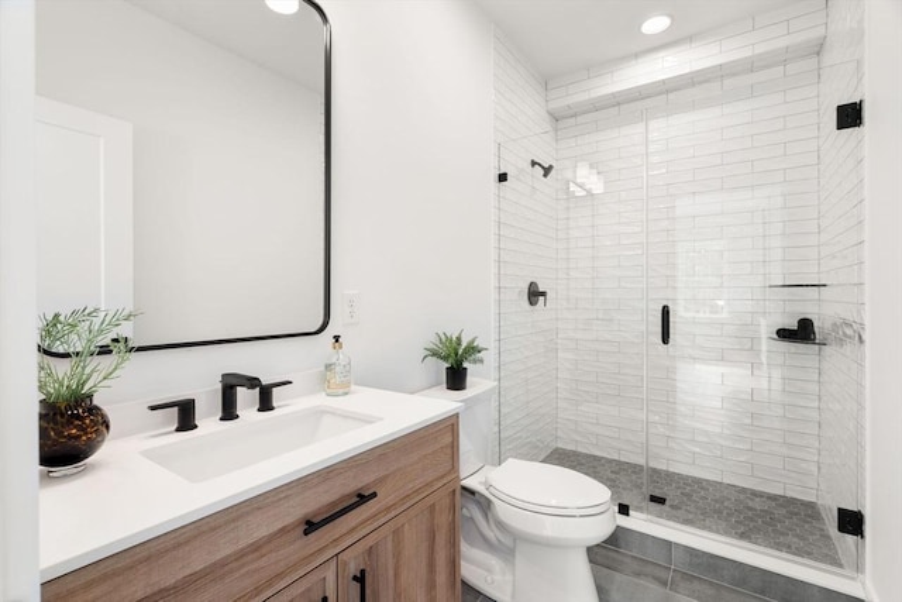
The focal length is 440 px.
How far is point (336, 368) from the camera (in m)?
1.368
